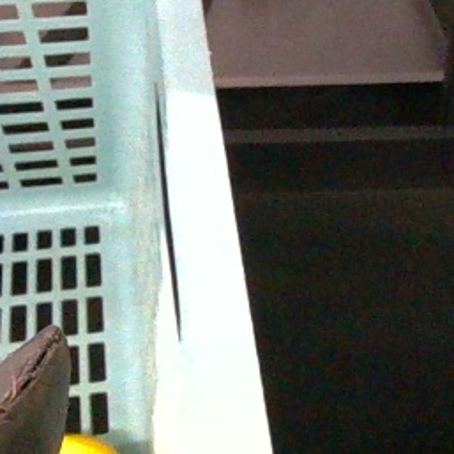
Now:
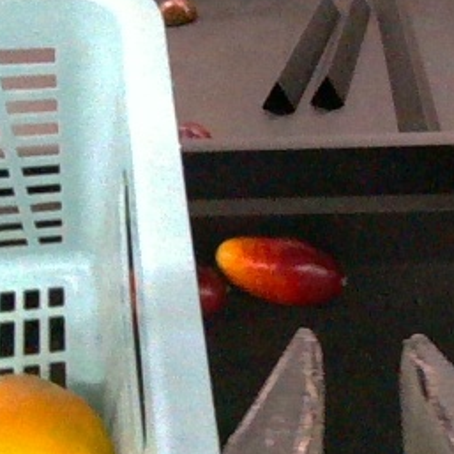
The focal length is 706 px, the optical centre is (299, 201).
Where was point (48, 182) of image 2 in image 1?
[82, 117]
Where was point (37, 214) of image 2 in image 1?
[71, 151]
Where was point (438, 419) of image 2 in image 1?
on the gripper
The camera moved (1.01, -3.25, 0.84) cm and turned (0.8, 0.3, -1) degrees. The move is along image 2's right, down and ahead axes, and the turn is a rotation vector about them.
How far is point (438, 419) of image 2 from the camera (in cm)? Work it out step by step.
Match in image 1: it moves with the camera, so can't triangulate
Depth ≈ 7.9 cm
